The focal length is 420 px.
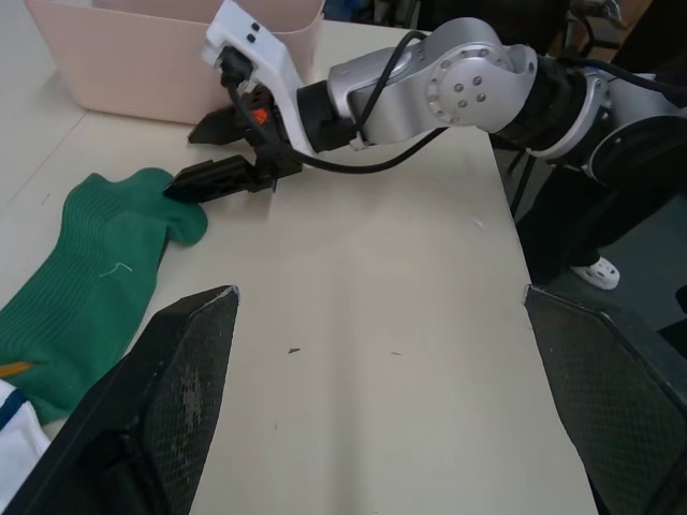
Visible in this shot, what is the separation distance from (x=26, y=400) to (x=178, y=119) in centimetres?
25.1

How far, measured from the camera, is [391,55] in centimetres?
26.3

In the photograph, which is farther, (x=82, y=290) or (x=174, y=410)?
(x=82, y=290)

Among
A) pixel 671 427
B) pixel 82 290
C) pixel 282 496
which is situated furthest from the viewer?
pixel 82 290

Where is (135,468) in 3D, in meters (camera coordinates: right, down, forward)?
(-0.028, 0.029, 0.057)

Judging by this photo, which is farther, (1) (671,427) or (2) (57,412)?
(2) (57,412)

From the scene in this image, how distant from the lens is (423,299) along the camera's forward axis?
0.926 feet

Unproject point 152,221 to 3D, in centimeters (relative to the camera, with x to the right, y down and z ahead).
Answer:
(-13.1, -2.4, 29.1)

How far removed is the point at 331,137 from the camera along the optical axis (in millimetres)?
283

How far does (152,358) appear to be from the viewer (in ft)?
0.21

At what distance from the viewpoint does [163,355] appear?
0.07m

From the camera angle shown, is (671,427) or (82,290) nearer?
(671,427)

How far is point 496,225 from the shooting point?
1.103ft

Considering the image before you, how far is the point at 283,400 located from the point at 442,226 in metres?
0.18

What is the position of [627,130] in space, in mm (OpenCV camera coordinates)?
(183, -81, 269)

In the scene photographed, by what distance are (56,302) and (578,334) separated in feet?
0.93

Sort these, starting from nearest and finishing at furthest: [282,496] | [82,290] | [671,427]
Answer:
[671,427] < [282,496] < [82,290]

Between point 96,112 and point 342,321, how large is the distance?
0.33 meters

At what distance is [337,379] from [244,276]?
0.10 meters

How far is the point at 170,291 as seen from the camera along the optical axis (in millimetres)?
273

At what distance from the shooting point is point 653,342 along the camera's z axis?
0.219 feet

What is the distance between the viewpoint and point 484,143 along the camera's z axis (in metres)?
0.41

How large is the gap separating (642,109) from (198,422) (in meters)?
0.31
